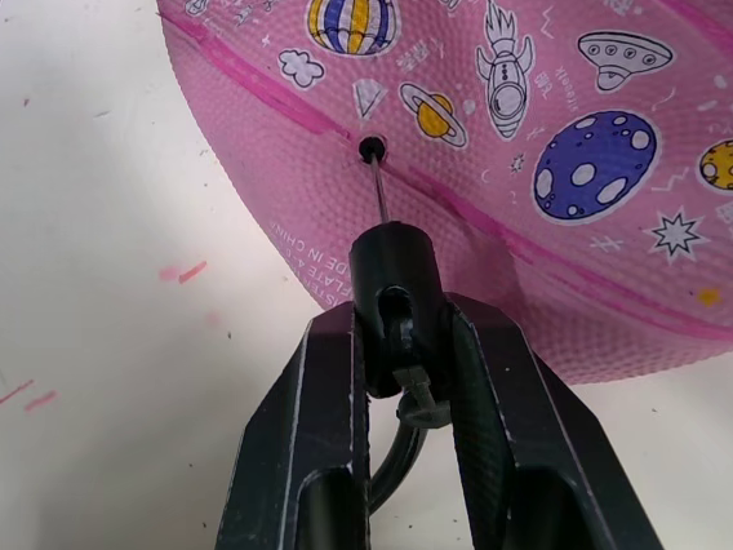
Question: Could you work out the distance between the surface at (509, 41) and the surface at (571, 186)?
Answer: about 3.8 cm

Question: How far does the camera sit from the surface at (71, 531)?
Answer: about 21.3 cm

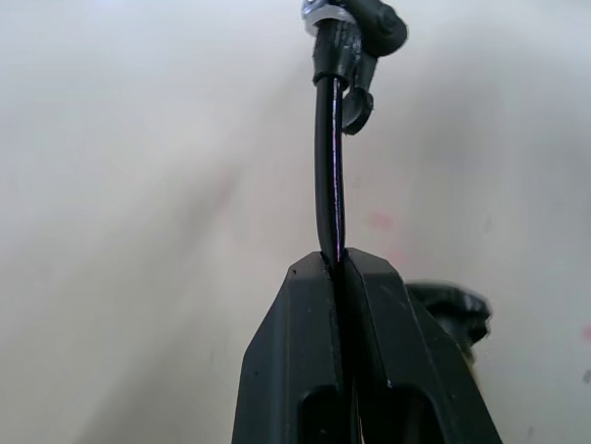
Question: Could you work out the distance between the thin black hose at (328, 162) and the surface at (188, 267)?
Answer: about 8.3 cm

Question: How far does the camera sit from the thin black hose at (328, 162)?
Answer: about 9.9 cm

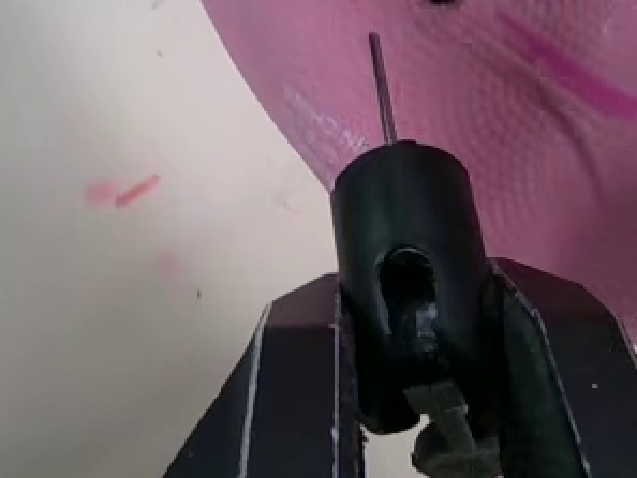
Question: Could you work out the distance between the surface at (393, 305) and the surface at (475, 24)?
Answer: about 6.9 cm

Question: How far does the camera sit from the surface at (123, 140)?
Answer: about 25.1 cm

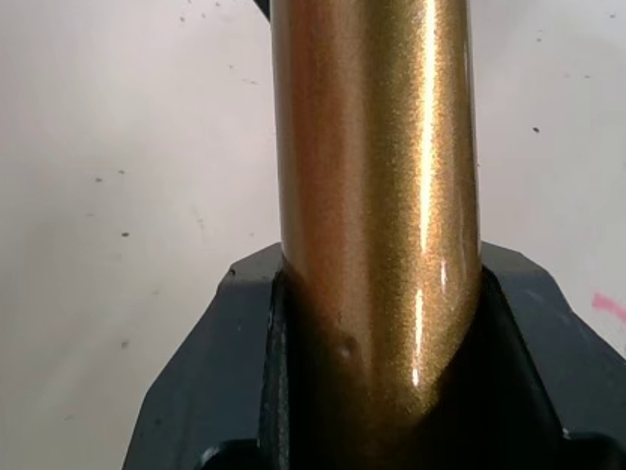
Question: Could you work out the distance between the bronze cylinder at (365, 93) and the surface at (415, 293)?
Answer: about 2.4 cm

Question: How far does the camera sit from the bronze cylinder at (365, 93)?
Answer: about 6.9 cm

